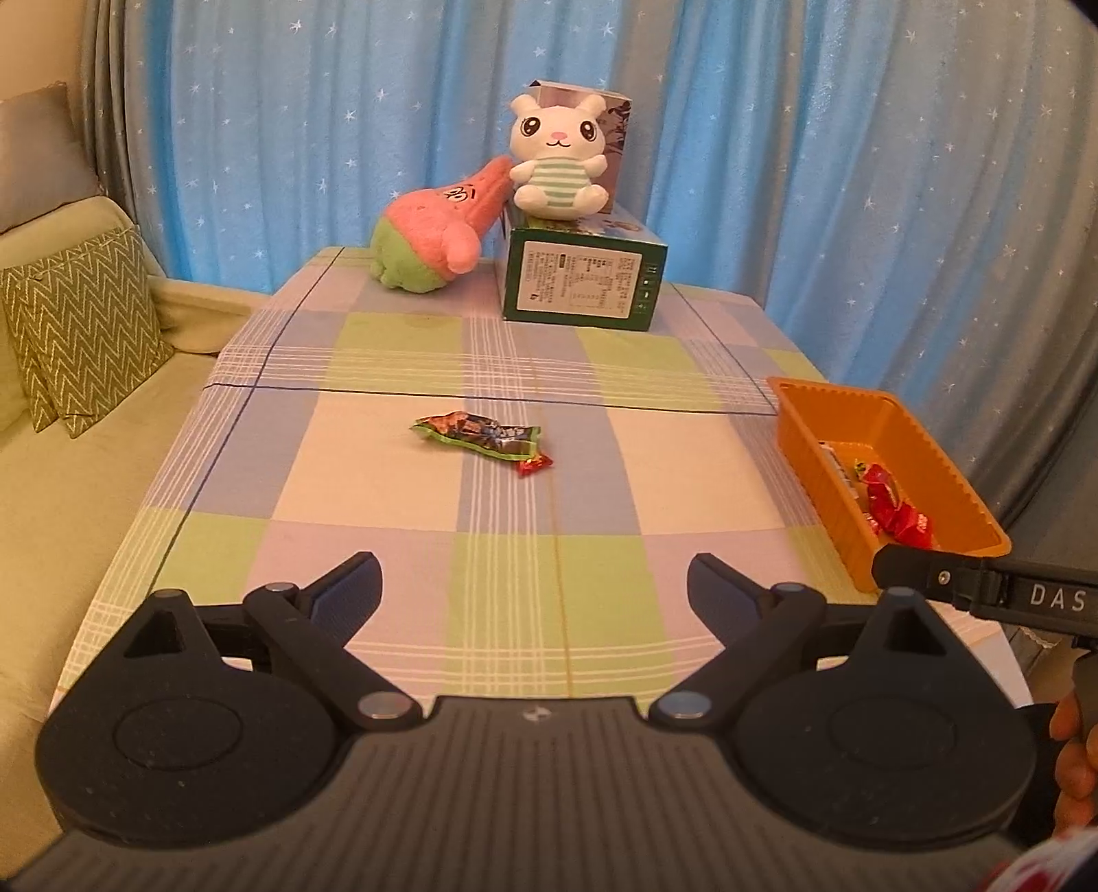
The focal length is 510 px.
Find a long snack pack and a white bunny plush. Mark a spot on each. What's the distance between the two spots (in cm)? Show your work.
Long snack pack: pixel (482, 435), depth ≈ 43.5 cm
White bunny plush: pixel (558, 143), depth ≈ 55.9 cm
Offset in the image plane ≈ 36.5 cm
Depth offset = 55.9 - 43.5 = 12.4 cm
Distance = √(offset in the image plane² + depth offset²) = √(36.5² + 12.4²) = 38.5 cm
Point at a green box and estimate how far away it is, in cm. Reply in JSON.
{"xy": [592, 270], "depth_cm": 61.9}
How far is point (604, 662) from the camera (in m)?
0.305
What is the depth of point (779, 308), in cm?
95.7
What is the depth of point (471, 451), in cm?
44.5
